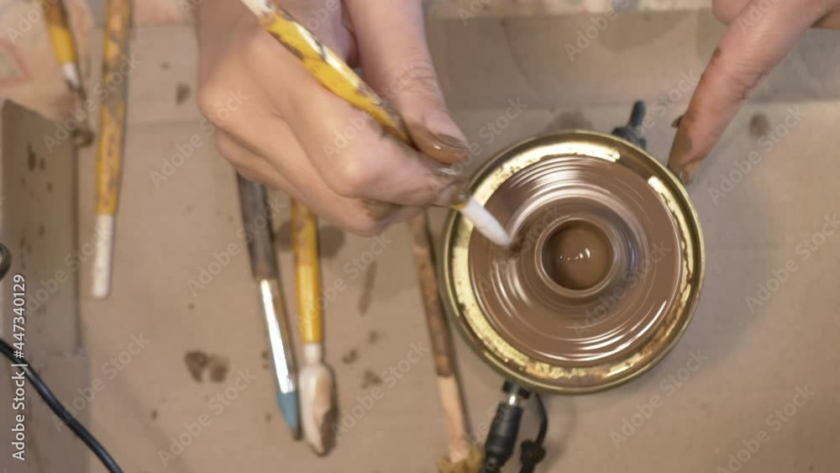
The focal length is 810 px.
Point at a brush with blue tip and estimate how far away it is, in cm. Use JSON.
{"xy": [271, 297], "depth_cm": 32.7}
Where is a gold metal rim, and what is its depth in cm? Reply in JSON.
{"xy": [509, 352], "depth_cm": 28.7}
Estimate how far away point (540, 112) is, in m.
0.338
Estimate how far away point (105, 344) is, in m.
0.339
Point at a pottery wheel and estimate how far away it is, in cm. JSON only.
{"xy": [575, 263], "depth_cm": 28.9}
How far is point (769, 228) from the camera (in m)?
0.331
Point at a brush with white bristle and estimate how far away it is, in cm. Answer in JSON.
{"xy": [312, 337], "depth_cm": 32.6}
